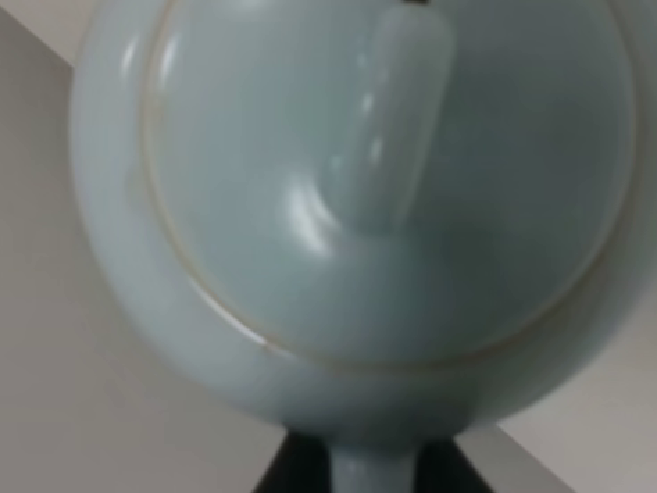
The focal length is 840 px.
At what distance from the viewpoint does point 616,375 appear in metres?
0.271

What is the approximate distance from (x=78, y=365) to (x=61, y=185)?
7.7 centimetres

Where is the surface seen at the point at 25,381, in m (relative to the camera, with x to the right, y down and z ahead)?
(-0.113, 0.050, 0.322)

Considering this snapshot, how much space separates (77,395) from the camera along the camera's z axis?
0.327 metres

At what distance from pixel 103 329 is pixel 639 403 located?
20.0 cm

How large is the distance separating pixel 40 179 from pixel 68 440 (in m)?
0.109

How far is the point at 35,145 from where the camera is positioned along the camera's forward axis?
0.359 m

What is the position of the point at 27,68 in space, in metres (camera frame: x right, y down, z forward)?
(-0.131, -0.077, 0.369)

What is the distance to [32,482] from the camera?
1.010 ft

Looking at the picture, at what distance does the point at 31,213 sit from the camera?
348 mm

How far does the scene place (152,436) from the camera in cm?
32.7

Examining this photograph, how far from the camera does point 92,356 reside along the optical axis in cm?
33.5

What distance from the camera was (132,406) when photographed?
0.330 m

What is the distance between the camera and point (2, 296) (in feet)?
1.087

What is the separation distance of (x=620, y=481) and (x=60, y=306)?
0.222 meters

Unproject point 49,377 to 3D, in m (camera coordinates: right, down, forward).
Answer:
(-0.106, 0.049, 0.325)

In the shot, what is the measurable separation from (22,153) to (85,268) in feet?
0.188

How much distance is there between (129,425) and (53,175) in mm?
110
